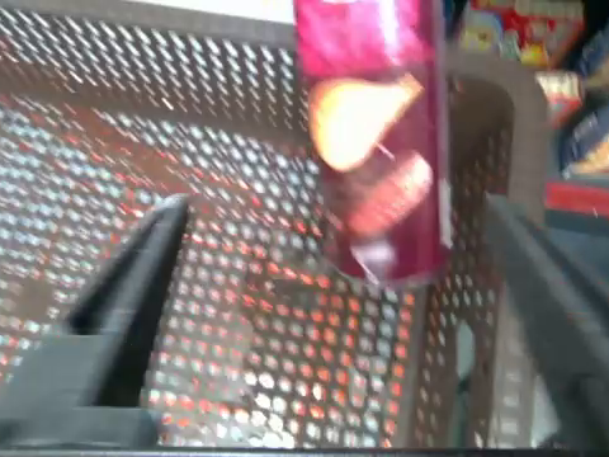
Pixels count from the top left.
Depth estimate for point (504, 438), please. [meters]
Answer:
0.174
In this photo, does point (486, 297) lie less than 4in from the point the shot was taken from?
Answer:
No
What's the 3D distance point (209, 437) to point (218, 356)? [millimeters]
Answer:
49
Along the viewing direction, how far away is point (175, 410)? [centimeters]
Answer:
25.5
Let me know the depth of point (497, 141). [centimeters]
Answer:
23.0
